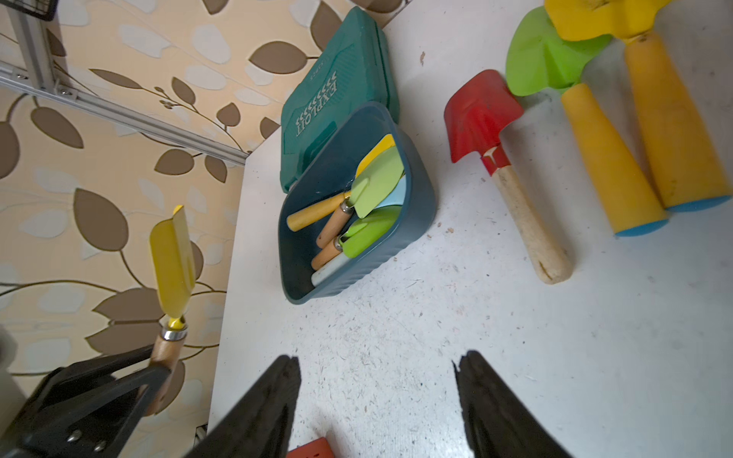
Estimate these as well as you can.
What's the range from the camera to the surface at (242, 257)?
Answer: 67.4 cm.
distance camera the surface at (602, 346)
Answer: 16.9 cm.
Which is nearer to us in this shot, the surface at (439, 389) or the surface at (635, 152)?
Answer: The surface at (635, 152).
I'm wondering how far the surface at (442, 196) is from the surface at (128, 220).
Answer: 79.3 cm.
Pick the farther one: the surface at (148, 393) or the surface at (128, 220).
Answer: The surface at (128, 220).
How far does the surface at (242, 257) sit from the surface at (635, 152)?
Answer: 73.3 cm.
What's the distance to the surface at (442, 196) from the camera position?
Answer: 27.6 cm.
